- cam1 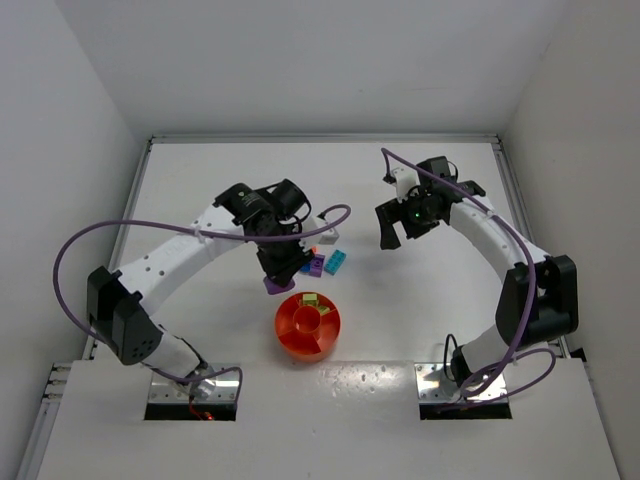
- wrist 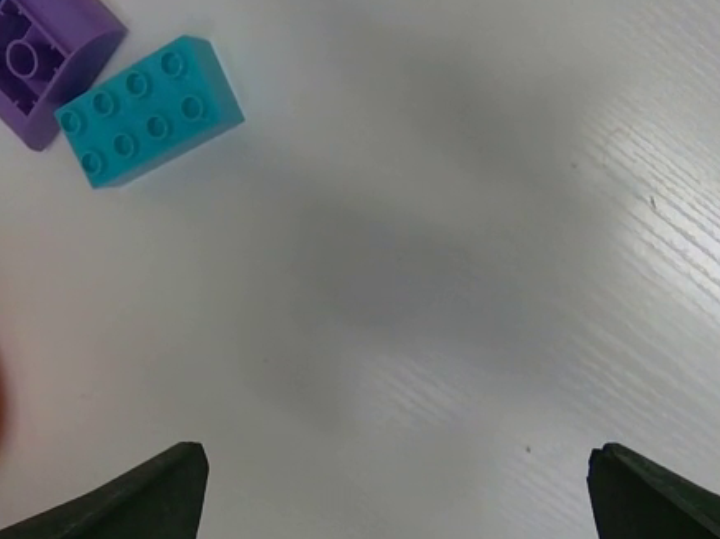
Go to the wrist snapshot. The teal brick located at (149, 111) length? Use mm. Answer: Estimated 66 mm.
